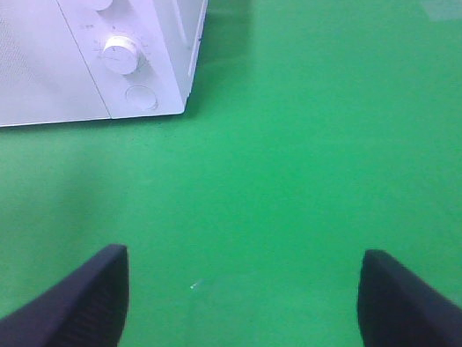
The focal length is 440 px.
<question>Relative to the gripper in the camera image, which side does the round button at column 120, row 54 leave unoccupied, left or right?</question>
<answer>right</answer>
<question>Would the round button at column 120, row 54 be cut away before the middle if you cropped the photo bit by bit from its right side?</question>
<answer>no</answer>
